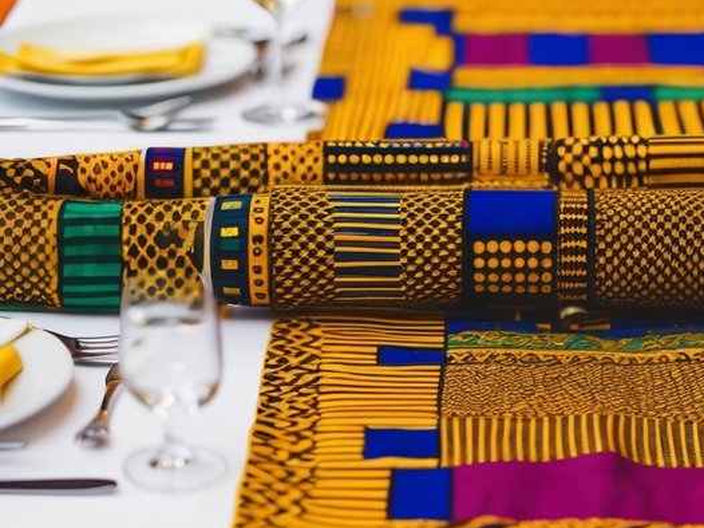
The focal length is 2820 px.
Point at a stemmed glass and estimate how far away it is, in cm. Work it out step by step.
Location: (171, 377)
Edge pixels: (167, 284), (174, 493)
Span in pixels = sqrt((174 - 167)**2 + (493 - 284)**2) = 209 px
Physical span ~ 14.1 cm
Depth = focal length * physical span / span in pixels = 2820 * 14.1 / 209 = 190.2 cm
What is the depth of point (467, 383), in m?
2.083
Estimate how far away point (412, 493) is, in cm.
195.7
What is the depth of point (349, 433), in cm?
202.1
